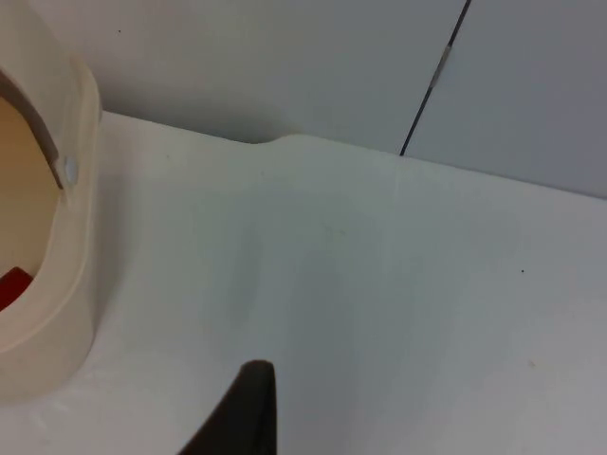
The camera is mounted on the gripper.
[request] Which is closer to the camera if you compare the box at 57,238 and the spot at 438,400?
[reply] Looks like the box at 57,238.
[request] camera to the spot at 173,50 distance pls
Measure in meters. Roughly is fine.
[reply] The spot at 173,50 sits about 0.55 m away.
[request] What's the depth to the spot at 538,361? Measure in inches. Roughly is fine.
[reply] Approximately 20 in.
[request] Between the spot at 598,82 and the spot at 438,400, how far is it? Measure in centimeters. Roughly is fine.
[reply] Best guess: 31 cm.
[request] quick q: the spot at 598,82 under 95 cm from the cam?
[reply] yes
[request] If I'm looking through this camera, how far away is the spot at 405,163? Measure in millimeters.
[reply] Close to 625 mm.
